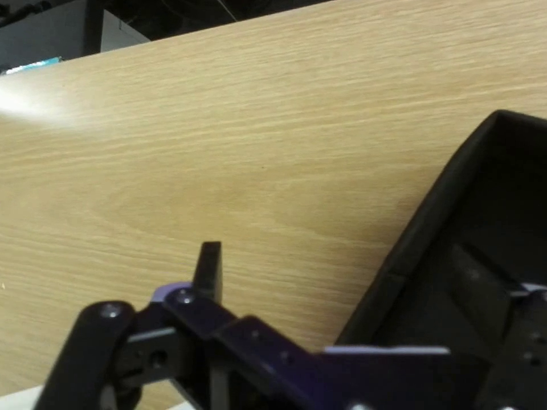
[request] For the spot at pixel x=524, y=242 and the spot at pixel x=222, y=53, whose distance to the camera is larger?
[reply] The spot at pixel x=222, y=53.
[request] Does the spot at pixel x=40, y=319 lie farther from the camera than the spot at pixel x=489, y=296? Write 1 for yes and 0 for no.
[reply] 1
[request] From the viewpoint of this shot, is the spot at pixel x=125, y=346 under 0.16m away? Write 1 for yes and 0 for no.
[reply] 1
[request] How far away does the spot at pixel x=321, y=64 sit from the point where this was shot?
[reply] 0.278m.
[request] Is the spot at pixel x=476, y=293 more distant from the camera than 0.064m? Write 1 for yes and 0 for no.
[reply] 1
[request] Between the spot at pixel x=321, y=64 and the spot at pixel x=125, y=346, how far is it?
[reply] 0.230m.
